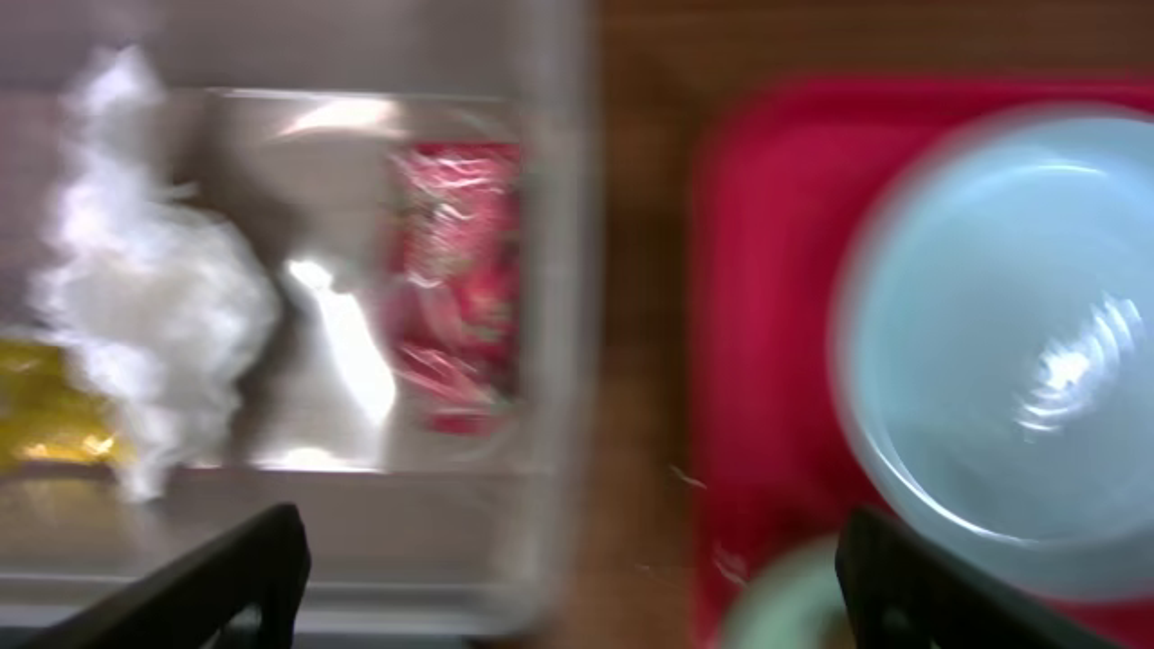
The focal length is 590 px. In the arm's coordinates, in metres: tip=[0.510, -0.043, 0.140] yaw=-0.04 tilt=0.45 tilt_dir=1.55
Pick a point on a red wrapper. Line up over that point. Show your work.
Red wrapper: pixel (455, 264)
Spot straight below the gripper: (577, 407)
Offset right in the picture ~ -0.044 m
Offset up in the picture ~ 0.055 m
Picture right, in the arm's axes = (cos(yaw), sin(yaw)) = (cos(-0.04), sin(-0.04)) = (0.999, -0.040)
Picture up, in the arm's axes = (-sin(yaw), cos(yaw)) = (0.040, 0.999)
Move = offset right * picture right + offset up * picture up = -0.044 * (0.999, -0.040) + 0.055 * (0.040, 0.999) = (-0.042, 0.057) m
New position = tip + move = (0.510, -0.043) + (-0.042, 0.057) = (0.468, 0.014) m
Distance to move = sqrt((-0.042)**2 + 0.057**2) = 0.071 m
Lined up before the move (within 0.02 m)? 0.071 >= 0.02, so no
